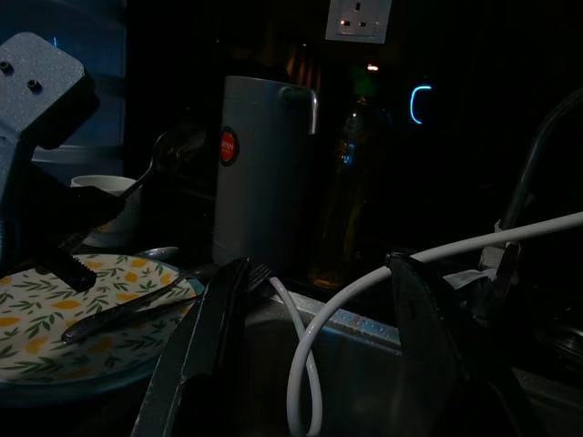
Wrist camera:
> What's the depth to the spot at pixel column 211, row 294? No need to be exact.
8cm
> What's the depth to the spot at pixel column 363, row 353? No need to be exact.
44cm
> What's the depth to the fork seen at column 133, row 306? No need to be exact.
34cm
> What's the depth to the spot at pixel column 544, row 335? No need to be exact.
44cm
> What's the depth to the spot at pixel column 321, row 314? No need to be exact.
32cm
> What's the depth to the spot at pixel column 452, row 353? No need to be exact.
7cm
